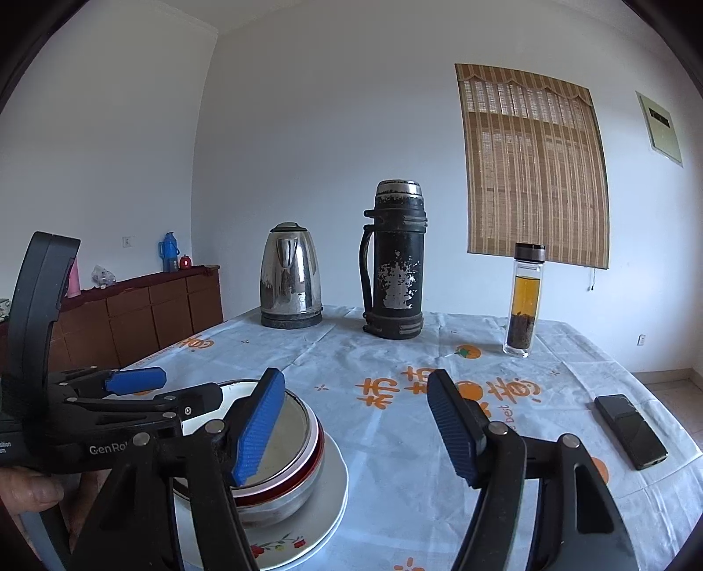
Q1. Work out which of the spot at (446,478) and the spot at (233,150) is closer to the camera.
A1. The spot at (446,478)

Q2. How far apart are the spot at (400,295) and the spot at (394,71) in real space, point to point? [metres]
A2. Approximately 1.96 meters

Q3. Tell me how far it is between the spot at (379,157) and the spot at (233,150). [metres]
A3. Approximately 1.39 meters

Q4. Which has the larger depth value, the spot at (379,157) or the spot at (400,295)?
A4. The spot at (379,157)

